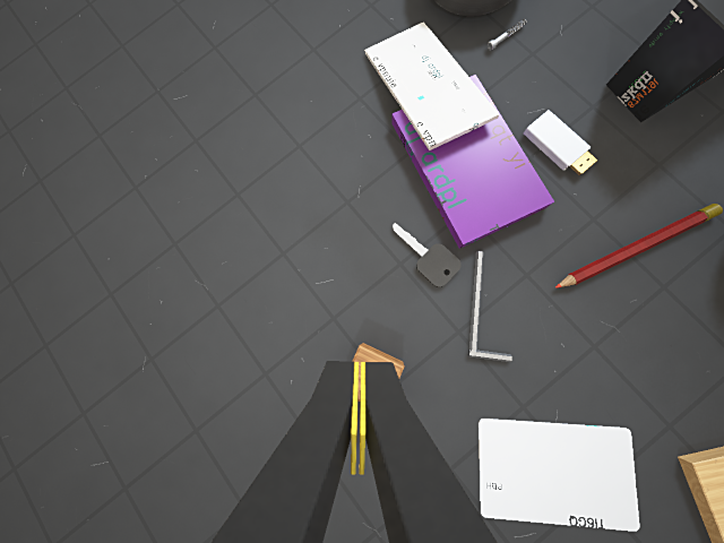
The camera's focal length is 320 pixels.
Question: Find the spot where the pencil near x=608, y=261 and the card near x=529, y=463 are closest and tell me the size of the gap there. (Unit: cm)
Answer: 8.1 centimeters

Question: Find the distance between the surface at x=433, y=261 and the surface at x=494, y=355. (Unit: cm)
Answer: 6.9 centimeters

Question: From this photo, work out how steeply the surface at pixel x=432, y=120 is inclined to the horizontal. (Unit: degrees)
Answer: 10°

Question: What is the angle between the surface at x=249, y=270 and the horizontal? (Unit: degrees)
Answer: 0°

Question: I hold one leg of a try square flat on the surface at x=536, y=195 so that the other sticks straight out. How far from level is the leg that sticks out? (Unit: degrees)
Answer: 90°

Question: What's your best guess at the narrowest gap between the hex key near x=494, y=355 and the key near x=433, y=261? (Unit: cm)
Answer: 0.9 centimeters

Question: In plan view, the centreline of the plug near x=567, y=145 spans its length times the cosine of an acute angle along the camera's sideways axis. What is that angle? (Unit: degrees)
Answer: 50°

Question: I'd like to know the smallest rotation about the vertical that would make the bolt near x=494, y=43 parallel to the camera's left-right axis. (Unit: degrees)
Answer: 36°

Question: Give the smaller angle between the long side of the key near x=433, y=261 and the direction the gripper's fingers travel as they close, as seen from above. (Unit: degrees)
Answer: 44°

